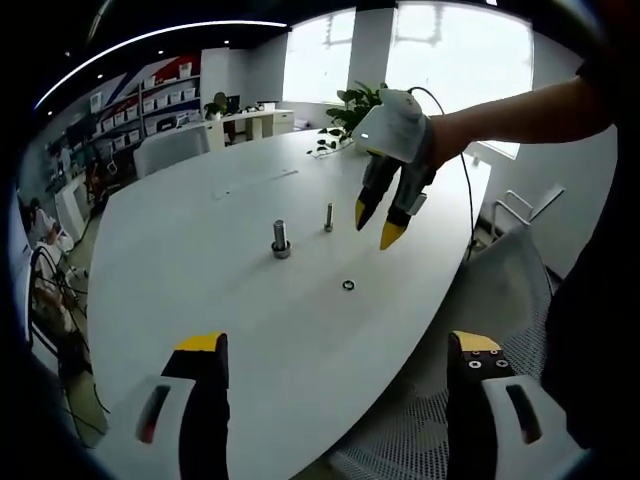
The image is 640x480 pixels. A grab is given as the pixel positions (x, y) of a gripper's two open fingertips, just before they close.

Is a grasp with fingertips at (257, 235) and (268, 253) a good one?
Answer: No

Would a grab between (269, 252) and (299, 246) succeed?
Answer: No

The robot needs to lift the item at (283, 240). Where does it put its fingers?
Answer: [[265, 238], [296, 239]]

